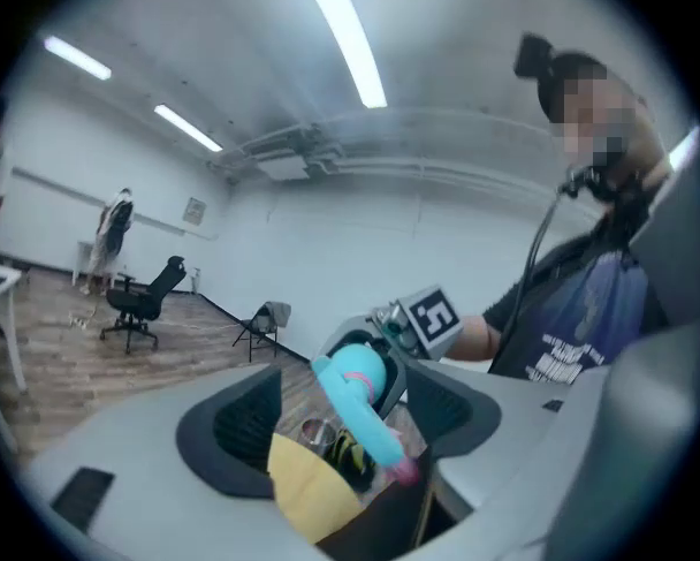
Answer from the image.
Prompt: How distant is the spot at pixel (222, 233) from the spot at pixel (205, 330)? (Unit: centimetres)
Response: I get 274 cm.

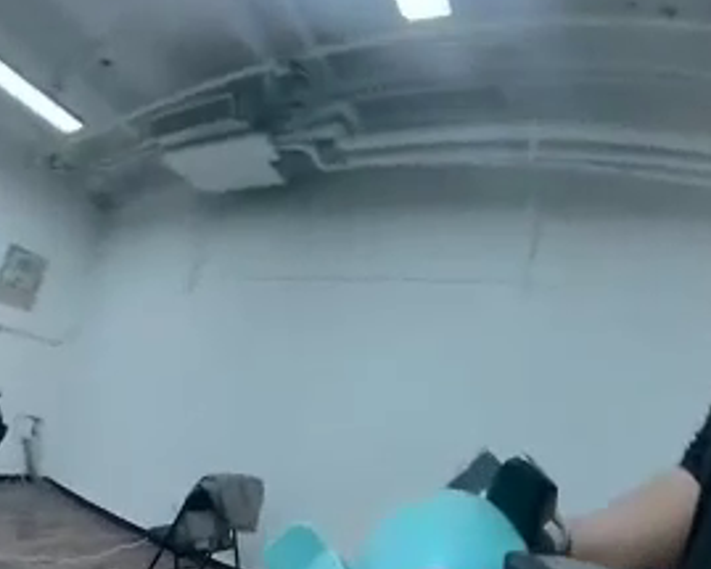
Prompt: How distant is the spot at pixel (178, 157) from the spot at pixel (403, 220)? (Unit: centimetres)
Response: I get 197 cm.

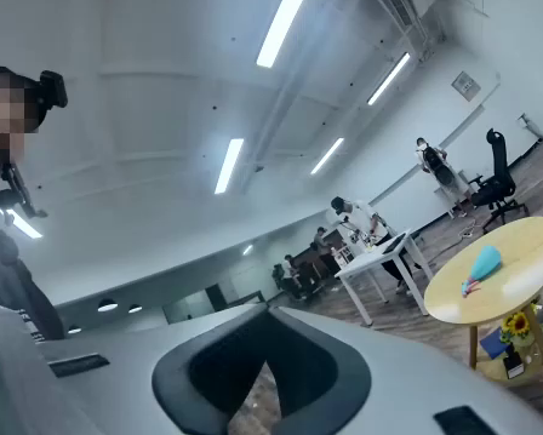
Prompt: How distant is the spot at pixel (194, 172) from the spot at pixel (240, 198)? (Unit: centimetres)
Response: I get 157 cm.

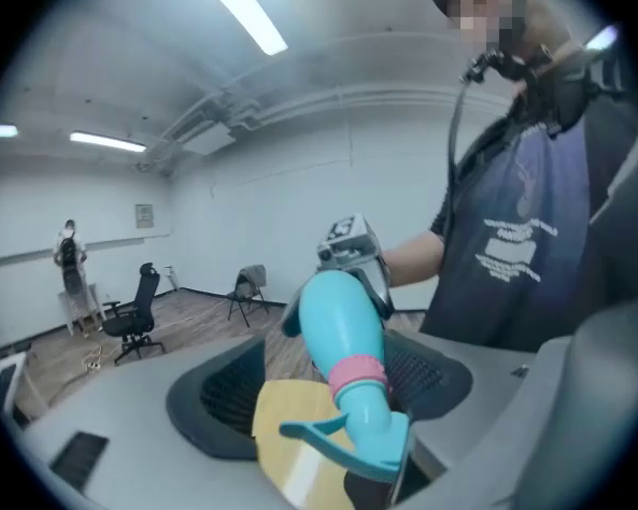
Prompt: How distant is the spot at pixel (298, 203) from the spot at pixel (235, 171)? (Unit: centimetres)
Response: I get 157 cm.

